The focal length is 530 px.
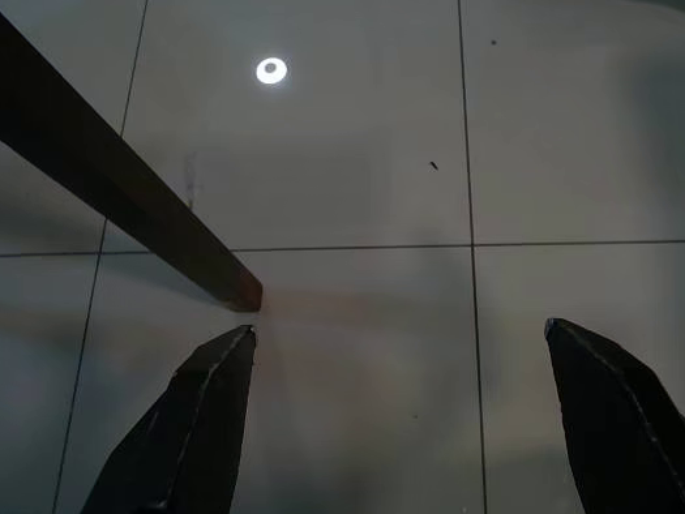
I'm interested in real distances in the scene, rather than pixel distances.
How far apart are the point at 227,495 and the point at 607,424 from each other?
65mm

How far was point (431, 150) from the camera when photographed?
802 millimetres

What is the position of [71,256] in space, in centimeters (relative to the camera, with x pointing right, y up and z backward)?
(-41.6, 0.0, -82.0)

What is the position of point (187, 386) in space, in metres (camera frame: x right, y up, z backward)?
(-0.025, -0.021, -0.085)

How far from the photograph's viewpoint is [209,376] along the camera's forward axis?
0.288ft

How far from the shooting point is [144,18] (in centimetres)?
96.6

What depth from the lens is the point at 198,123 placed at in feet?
2.870

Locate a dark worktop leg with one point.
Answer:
(82, 159)

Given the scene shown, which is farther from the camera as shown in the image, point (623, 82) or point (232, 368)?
point (623, 82)

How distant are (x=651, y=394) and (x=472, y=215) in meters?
0.695

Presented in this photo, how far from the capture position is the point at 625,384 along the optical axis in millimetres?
81

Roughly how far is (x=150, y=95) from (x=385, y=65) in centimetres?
39.6

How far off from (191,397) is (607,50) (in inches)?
37.57

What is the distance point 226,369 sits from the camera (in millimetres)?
95

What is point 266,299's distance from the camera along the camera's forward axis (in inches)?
30.06

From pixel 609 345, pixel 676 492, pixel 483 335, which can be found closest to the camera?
pixel 676 492

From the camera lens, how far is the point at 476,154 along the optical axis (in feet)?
2.587

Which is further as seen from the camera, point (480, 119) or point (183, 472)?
point (480, 119)
